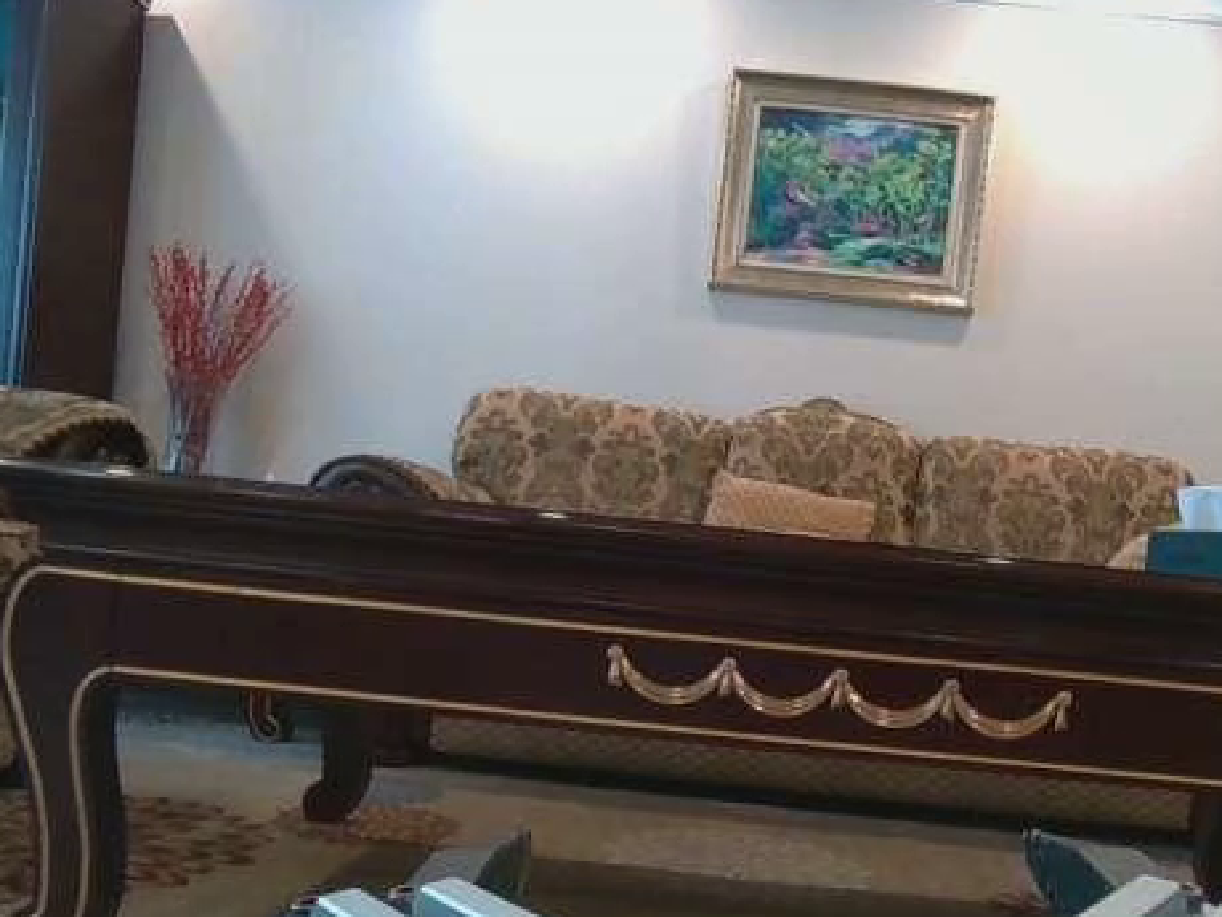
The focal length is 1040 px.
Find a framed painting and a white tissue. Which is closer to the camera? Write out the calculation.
Framed painting: pixel (854, 182), depth: about 312.5 cm
White tissue: pixel (1207, 506), depth: about 140.2 cm
Compare the depths: 140.2 < 312.5
Closer: white tissue
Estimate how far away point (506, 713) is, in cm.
102.9
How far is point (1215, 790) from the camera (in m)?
1.020
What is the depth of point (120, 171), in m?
3.108
